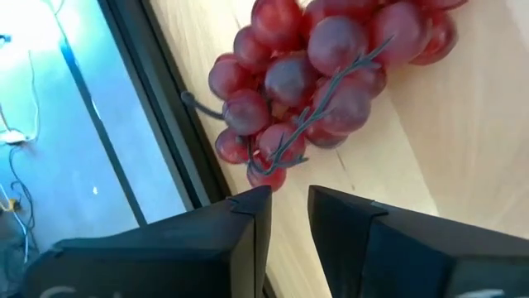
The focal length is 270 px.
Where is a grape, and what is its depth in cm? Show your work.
Pixel: (339, 40)
Edges: (317, 25), (352, 62)
Span in the image = sqrt((352 - 317)^2 + (62 - 25)^2) = 51 px
True span: about 1.6 cm
Distance = focal length * true span / span in the image = 270 * 1.6 / 51 = 8.5 cm
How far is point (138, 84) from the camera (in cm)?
16.0
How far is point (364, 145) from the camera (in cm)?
12.4
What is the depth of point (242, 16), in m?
0.14
